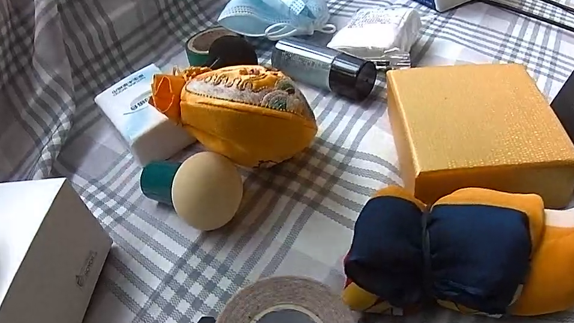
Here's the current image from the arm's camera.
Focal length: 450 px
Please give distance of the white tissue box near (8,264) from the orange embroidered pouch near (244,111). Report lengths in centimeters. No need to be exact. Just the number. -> 12
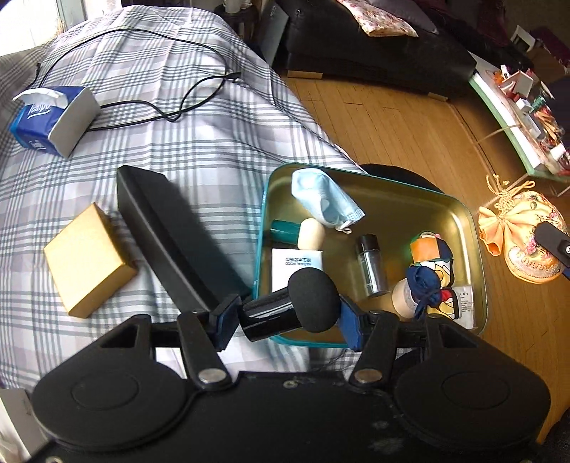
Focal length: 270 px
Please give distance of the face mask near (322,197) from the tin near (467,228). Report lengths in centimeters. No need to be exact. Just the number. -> 24
